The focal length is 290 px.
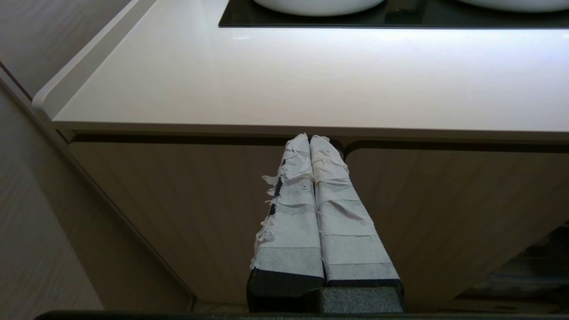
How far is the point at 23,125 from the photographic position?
1.444 feet

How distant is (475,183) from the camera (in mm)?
450

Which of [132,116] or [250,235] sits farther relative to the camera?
[250,235]

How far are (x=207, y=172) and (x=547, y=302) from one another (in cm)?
115.7

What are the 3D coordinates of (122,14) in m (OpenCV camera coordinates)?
(-0.302, -0.279, 0.530)

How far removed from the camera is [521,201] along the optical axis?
0.474 meters

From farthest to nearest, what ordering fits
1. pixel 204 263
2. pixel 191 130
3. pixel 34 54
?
pixel 204 263, pixel 34 54, pixel 191 130

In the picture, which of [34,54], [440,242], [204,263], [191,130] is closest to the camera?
[191,130]

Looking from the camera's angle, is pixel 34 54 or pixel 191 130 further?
pixel 34 54

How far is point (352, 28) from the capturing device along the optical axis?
52.5cm

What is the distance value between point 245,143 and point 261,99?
6.9 centimetres

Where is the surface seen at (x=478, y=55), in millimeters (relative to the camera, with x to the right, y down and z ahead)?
(313, -177, 464)

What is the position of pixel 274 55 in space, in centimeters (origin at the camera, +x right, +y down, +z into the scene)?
(-1.7, -18.4, 48.7)

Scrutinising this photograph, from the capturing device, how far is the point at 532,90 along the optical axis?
0.412 metres

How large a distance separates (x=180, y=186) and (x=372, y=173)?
323mm

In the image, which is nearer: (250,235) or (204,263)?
(250,235)

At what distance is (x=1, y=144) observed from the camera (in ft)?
1.332

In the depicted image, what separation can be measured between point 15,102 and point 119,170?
0.579 ft

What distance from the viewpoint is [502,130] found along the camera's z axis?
1.217 feet

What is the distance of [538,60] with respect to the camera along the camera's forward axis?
0.451 meters

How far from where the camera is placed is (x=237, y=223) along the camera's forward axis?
588mm

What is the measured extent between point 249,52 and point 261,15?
0.434 feet

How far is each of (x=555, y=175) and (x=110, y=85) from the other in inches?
27.14
